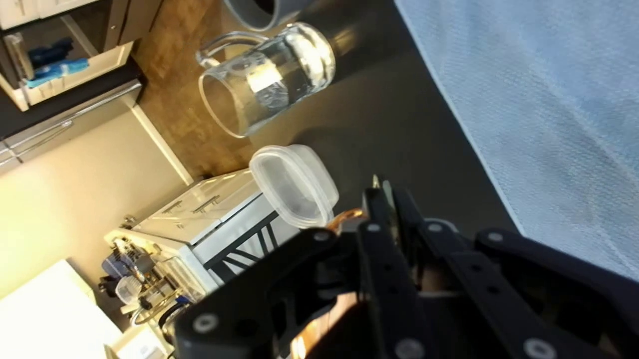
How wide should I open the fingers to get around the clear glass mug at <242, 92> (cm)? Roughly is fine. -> Approx. 17 cm.
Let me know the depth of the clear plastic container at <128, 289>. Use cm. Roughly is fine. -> Approx. 269 cm.
